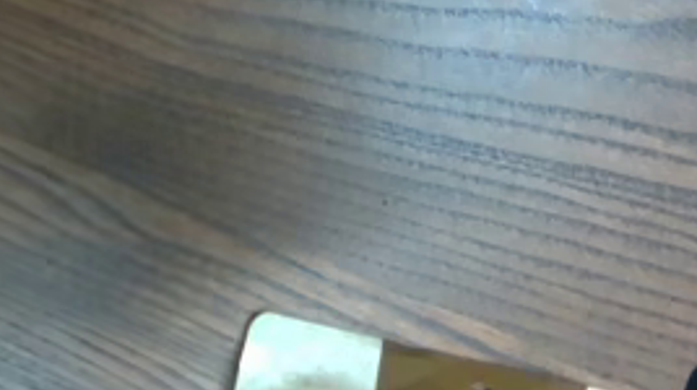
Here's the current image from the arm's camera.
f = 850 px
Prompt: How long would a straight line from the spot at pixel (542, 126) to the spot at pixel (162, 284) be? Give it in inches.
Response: 5.2

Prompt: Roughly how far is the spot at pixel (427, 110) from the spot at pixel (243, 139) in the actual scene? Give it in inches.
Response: 2.3

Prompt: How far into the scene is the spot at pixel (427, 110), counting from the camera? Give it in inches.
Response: 10.7

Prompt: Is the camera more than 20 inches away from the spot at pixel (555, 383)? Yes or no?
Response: No.

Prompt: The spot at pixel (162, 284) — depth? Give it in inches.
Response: 10.9

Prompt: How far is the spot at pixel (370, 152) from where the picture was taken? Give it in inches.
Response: 10.7

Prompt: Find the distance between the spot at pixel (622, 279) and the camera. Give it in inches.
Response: 11.5

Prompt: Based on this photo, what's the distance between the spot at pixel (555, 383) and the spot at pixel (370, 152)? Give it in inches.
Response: 3.9

